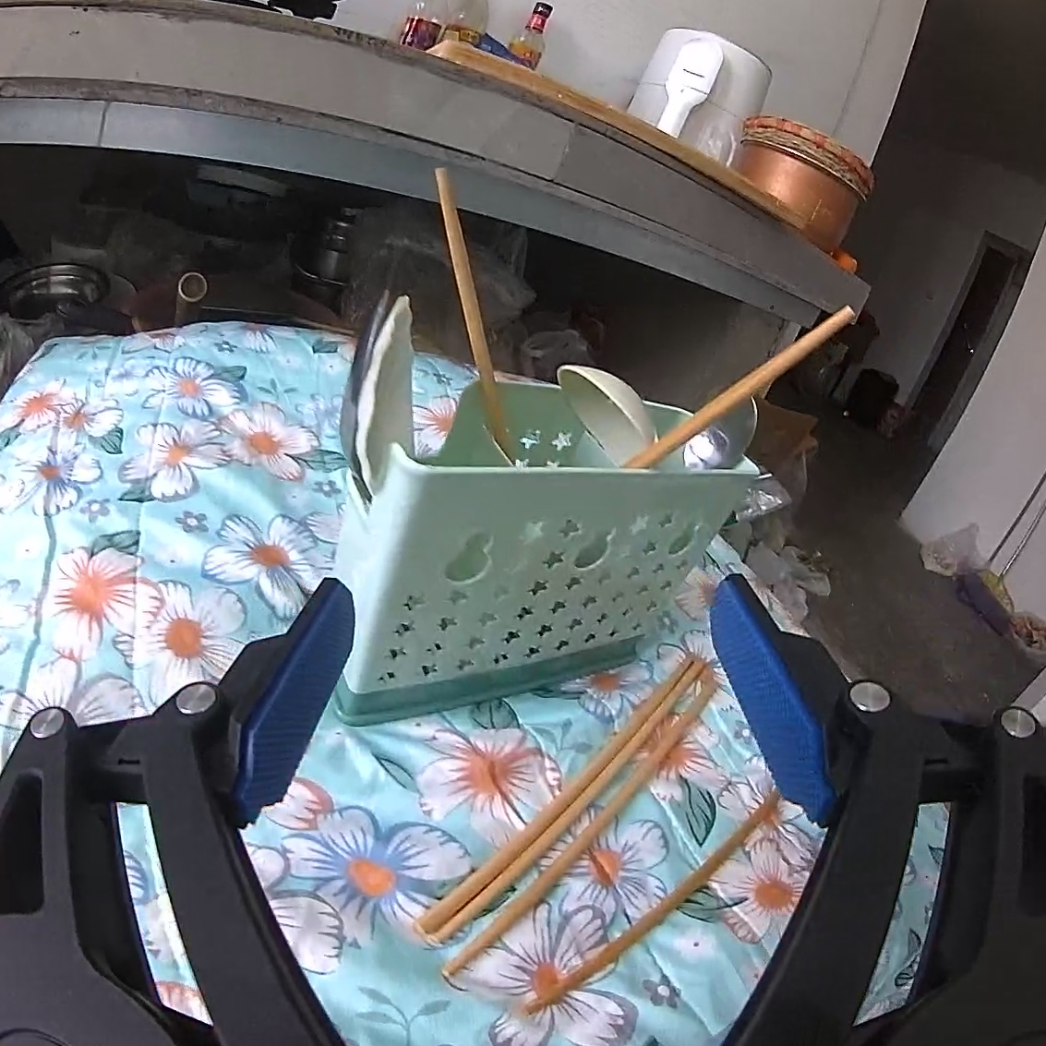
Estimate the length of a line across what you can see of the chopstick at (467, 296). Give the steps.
Actual span ~ 12.2 cm
Edges: (439, 168), (503, 453)
Span in pixels = sqrt((503 - 439)**2 + (453 - 168)**2) = 292 px
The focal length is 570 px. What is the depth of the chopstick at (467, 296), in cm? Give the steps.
Depth = focal length * actual span / span in pixels = 570 * 12.2 / 292 = 23.8 cm
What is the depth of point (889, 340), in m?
4.223
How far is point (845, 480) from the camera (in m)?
2.678
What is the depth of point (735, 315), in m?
0.736
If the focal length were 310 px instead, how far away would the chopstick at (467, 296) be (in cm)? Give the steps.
Depth = focal length * actual span / span in pixels = 310 * 12.2 / 292 = 13.0 cm
